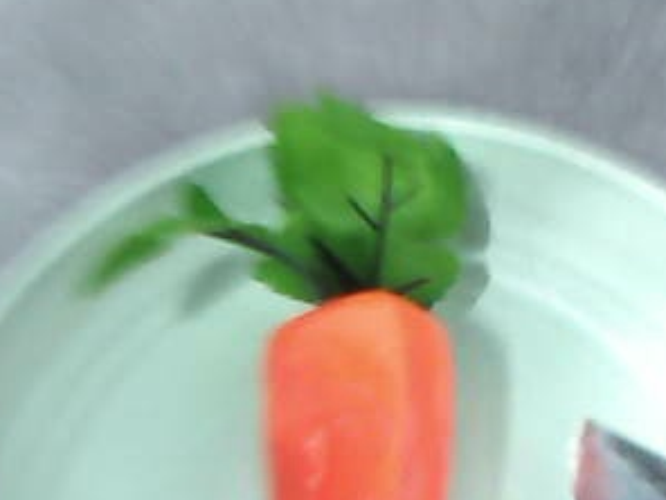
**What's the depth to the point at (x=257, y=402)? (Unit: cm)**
The camera sees the point at (x=257, y=402) at a depth of 22.5 cm.

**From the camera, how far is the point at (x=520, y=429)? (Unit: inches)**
The camera sees the point at (x=520, y=429) at a depth of 8.4 in.

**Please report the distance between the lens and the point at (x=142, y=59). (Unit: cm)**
From where the picture was taken, the point at (x=142, y=59) is about 26.8 cm away.

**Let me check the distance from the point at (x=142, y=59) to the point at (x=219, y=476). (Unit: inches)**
Between the point at (x=142, y=59) and the point at (x=219, y=476), the distance is 4.5 in.

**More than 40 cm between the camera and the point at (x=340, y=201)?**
no

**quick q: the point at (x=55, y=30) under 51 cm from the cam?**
yes

